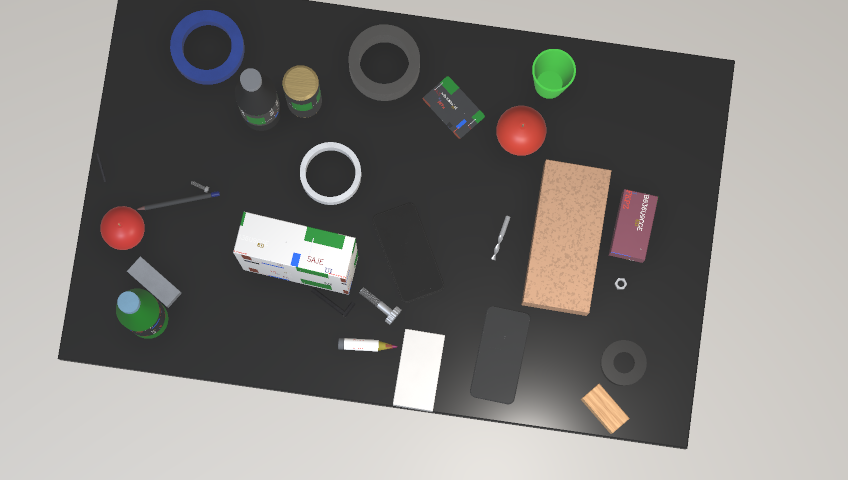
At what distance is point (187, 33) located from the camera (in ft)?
10.217

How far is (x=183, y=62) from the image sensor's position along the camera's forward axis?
3094 mm

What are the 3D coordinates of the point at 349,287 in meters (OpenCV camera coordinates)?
(-0.111, 0.071, 3.039)

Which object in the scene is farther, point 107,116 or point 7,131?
point 7,131

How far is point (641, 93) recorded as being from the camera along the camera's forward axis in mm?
3120

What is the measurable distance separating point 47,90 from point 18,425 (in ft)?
2.037

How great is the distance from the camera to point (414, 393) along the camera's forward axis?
302.1 centimetres

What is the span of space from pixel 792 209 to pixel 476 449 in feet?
2.408

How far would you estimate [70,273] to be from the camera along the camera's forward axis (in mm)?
3726

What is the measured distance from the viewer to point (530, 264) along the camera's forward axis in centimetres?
303.3

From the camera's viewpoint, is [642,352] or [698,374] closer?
[642,352]

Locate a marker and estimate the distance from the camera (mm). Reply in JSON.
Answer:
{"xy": [363, 344], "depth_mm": 3044}

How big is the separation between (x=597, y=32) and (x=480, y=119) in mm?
758

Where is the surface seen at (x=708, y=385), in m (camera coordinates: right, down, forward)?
(0.519, 0.266, 3.711)

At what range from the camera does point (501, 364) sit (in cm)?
305.1

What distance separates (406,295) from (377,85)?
320 mm

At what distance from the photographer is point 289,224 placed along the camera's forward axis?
2884 mm

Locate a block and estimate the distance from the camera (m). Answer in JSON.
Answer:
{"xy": [154, 282], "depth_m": 3.049}

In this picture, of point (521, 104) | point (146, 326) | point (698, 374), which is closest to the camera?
point (146, 326)
